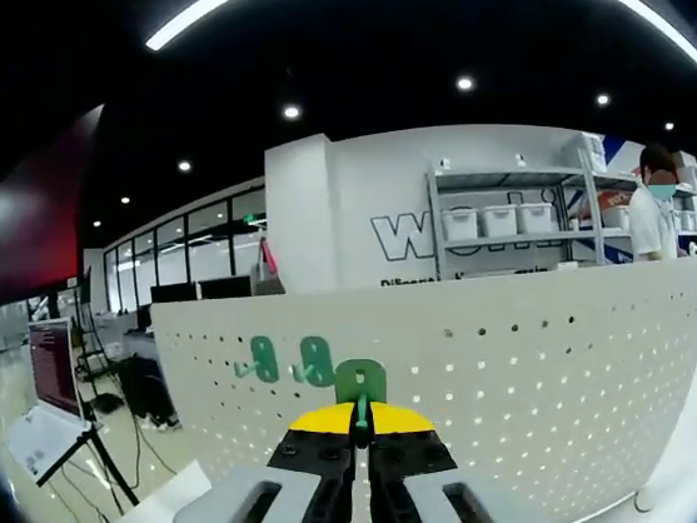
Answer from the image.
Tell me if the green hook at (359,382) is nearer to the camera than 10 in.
yes
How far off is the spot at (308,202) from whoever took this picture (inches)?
Somewhere near 100.6 in.
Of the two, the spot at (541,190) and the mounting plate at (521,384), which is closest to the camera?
The mounting plate at (521,384) is in front.
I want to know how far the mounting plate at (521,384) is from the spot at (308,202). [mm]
About 2549 mm apart.
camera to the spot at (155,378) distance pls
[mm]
Estimated at 1685 mm.
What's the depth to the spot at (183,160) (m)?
Close to 2.874 m.
